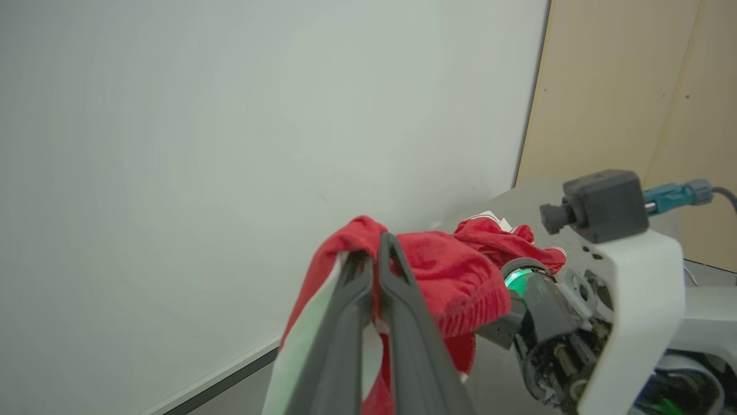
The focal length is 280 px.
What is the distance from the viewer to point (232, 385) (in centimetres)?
69.4

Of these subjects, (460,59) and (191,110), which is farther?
(460,59)

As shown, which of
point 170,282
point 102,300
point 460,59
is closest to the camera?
point 102,300

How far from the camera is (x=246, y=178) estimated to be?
59.3cm

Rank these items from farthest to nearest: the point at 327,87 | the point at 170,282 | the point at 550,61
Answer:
the point at 550,61 > the point at 327,87 > the point at 170,282

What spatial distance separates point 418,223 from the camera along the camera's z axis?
1.108 metres

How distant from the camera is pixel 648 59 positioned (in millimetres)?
1082

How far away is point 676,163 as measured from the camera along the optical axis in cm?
111.9

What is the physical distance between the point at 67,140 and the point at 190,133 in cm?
16.9

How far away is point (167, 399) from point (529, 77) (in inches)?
77.16

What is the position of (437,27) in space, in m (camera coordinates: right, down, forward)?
(0.216, -0.613, 0.872)

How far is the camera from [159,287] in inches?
20.80

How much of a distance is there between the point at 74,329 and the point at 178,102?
42.8 cm

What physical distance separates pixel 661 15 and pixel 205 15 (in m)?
1.603

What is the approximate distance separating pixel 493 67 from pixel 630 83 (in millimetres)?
594

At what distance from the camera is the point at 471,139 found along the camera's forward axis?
1.209 meters

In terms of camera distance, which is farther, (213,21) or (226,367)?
(226,367)

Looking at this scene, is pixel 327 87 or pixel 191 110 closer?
pixel 191 110

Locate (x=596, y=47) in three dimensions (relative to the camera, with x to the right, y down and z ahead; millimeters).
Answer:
(1001, -767, 1179)

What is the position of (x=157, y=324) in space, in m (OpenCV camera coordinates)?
(-0.422, 0.205, 0.542)

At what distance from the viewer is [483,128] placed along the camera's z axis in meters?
1.264

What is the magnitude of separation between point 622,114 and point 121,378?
190.4 centimetres

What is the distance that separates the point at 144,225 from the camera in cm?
48.6
